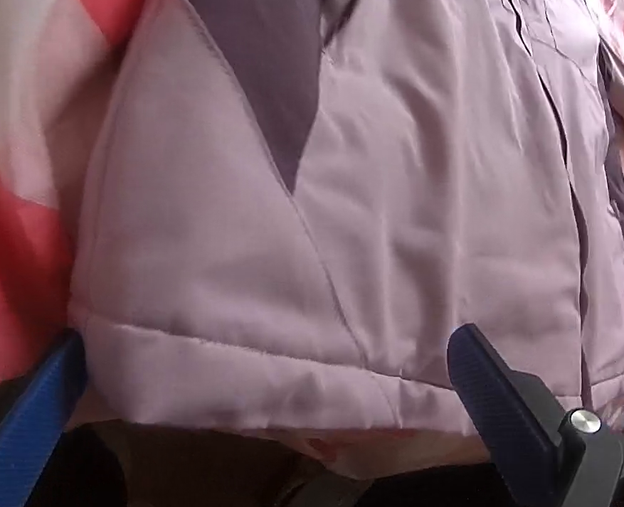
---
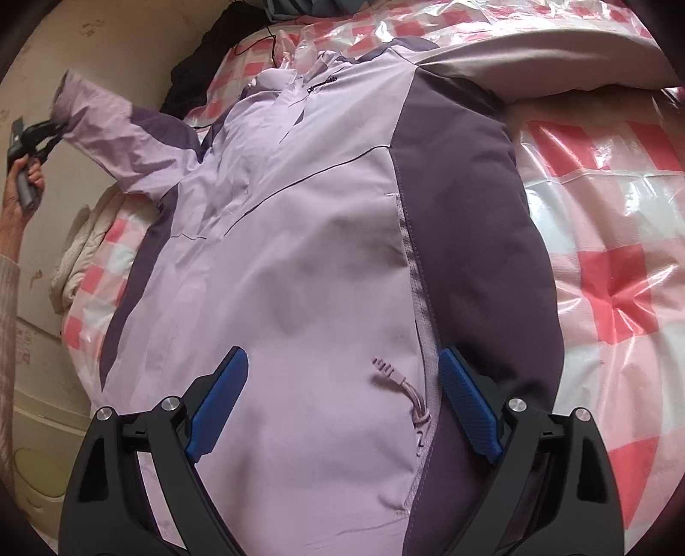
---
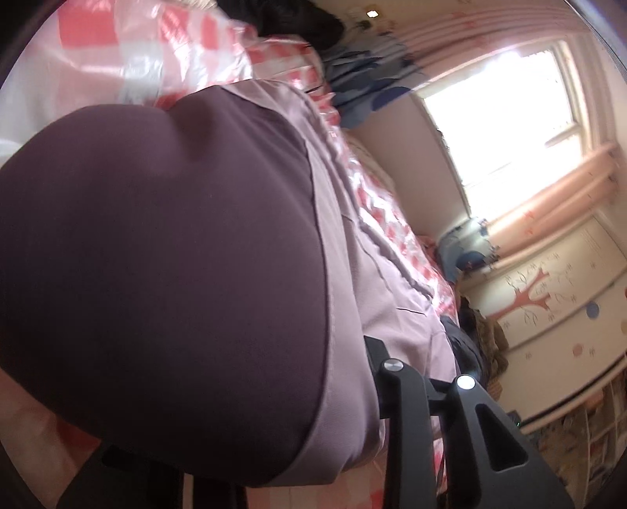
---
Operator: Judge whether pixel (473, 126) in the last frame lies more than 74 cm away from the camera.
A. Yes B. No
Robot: A
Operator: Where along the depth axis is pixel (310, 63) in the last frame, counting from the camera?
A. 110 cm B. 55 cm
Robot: B
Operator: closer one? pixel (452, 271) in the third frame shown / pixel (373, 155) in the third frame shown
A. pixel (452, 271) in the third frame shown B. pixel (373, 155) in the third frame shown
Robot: B
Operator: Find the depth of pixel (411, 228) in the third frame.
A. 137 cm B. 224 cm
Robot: A
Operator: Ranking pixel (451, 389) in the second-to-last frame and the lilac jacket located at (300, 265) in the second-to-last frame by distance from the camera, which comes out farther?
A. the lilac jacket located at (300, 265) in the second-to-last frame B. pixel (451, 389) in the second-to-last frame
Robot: A
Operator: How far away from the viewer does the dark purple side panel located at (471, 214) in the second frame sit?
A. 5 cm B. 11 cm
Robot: B
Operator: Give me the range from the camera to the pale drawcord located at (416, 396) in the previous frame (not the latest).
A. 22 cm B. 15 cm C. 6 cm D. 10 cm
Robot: D
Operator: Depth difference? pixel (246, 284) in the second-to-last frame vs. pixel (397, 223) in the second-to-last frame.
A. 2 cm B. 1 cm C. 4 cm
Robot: A
